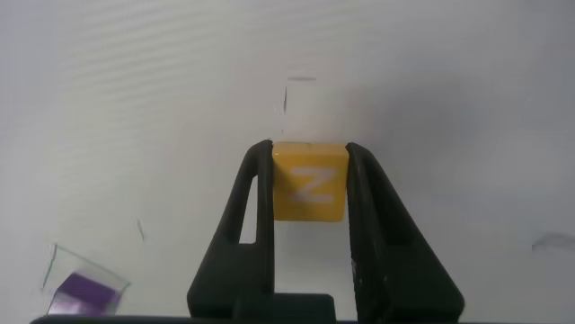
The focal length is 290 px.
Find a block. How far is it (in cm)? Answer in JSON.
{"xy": [310, 163], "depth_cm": 11.4}
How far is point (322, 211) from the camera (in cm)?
12.2
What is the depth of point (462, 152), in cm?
15.1
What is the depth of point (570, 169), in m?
0.15
